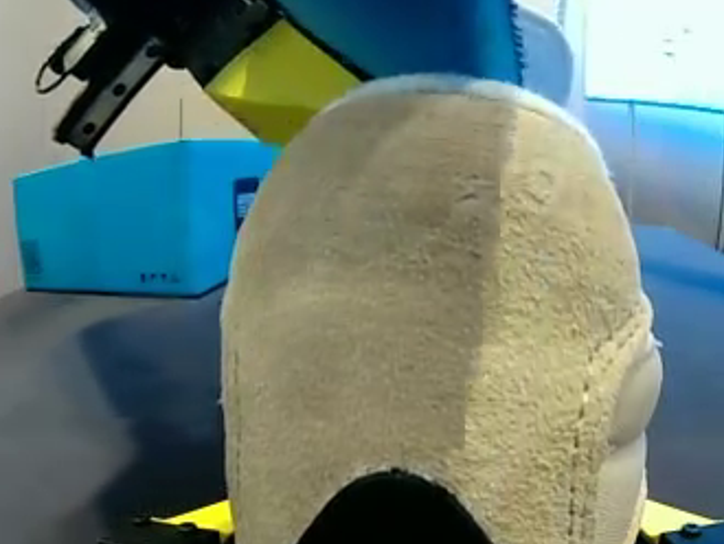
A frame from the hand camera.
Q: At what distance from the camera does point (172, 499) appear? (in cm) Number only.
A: 14.9
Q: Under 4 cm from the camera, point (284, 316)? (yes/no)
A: no
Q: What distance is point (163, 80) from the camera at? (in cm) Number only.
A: 214.3
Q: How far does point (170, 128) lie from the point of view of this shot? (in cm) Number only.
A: 227.7
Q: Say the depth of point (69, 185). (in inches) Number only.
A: 16.3
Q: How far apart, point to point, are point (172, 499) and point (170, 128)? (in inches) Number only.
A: 98.2
